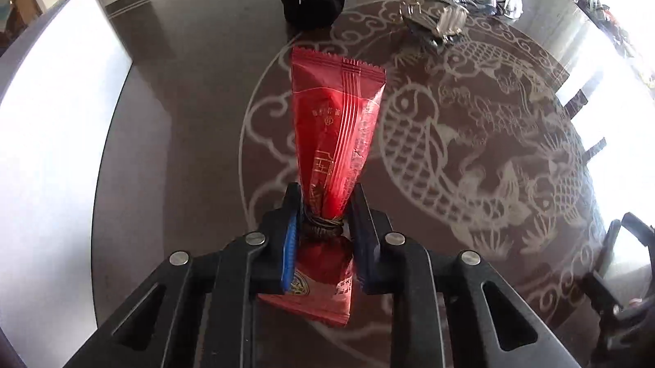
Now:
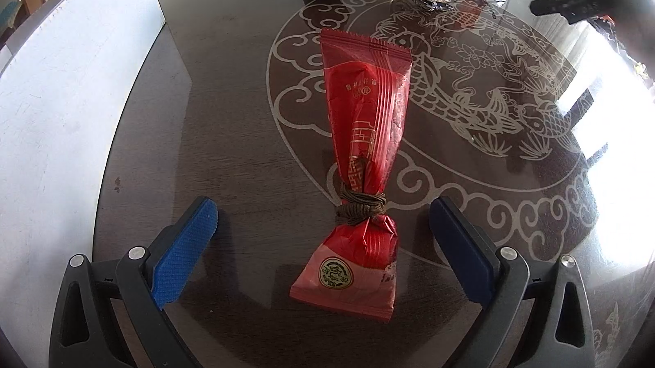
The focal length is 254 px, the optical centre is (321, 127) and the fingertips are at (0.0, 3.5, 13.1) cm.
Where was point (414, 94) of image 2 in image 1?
[414, 187]
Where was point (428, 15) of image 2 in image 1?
[437, 54]
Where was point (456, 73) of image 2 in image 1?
[466, 149]
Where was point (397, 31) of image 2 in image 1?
[399, 85]
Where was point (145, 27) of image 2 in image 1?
[111, 75]
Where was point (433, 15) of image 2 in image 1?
[443, 54]
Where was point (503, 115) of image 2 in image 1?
[512, 200]
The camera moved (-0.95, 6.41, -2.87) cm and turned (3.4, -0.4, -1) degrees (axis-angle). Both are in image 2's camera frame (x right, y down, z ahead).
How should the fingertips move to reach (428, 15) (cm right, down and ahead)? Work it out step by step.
In image 1: (437, 54)
Lens distortion: too large to triangulate
Depth ≈ 22.2 cm
Right of the camera ≈ 10.9 cm
Down from the camera ≈ -11.3 cm
From the fingertips = (right, down, depth) - fingertips = (10.9, -11.3, 22.2) - (0.0, 3.5, 13.1) = (10.9, -14.8, 9.1) cm
Is that point where the fingertips would close? no
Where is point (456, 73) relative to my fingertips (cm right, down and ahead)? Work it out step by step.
In image 1: (466, 149)
Lens distortion: too large to triangulate
Depth ≈ 17.0 cm
Right of the camera ≈ 10.3 cm
Down from the camera ≈ -4.1 cm
From the fingertips = (right, down, depth) - fingertips = (10.3, -4.1, 17.0) - (0.0, 3.5, 13.1) = (10.3, -7.6, 3.9) cm
Is that point where the fingertips would close? no
